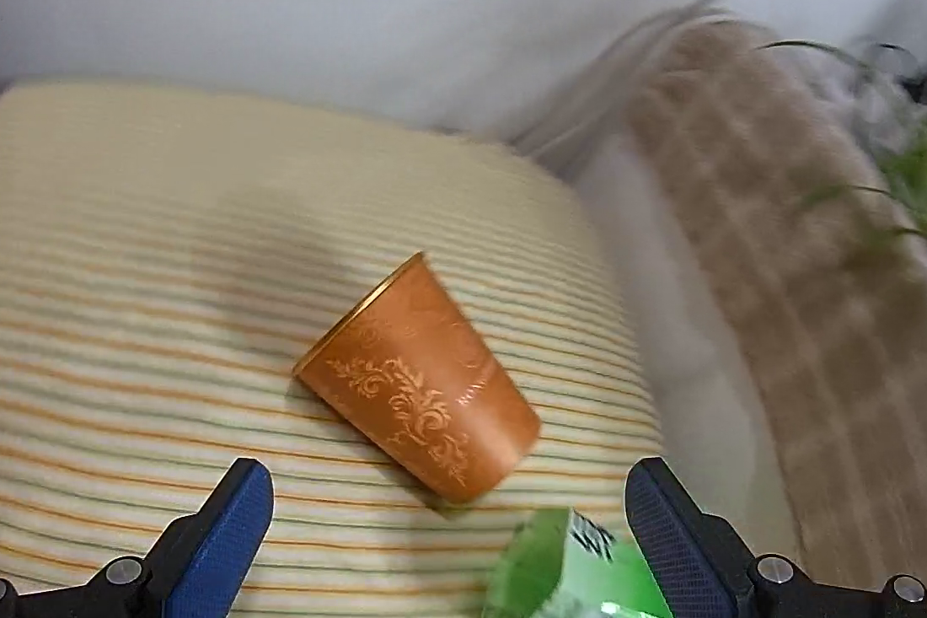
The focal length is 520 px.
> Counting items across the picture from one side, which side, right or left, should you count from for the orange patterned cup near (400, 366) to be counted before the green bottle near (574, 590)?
left
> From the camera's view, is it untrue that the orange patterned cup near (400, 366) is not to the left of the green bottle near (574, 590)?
yes
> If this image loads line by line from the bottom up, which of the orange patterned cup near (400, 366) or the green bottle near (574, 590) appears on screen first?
the green bottle
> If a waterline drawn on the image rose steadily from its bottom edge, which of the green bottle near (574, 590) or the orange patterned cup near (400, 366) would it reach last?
the orange patterned cup
